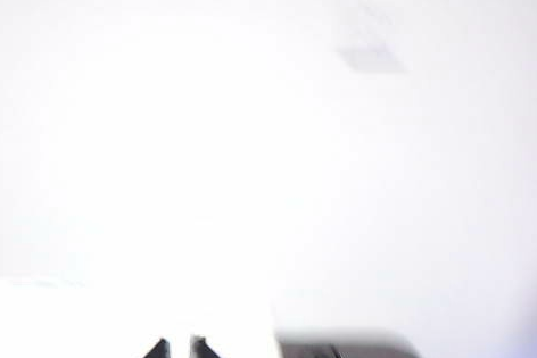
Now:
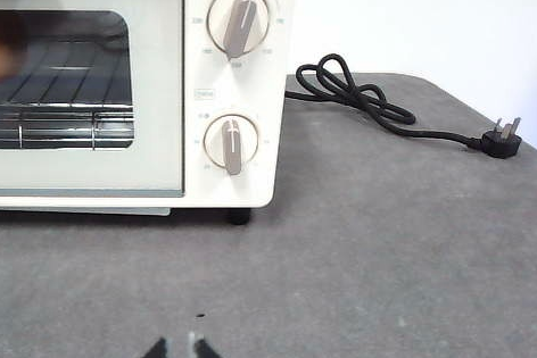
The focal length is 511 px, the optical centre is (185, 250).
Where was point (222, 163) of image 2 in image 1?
out of view
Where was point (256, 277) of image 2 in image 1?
out of view
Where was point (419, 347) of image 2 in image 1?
out of view
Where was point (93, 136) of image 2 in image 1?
out of view
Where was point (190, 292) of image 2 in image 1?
out of view
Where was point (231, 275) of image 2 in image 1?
out of view
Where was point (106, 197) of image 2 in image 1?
out of view
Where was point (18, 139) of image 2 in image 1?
out of view
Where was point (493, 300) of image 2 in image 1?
out of view
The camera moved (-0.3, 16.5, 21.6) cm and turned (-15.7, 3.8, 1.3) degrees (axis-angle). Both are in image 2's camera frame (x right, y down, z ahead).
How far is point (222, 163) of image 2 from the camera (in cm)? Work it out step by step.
Same point in image 1: out of view, so can't triangulate
Depth by eye ≈ 35.5 cm
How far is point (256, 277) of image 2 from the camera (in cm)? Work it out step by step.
Same point in image 1: out of view, so can't triangulate
Depth by eye ≈ 35.1 cm
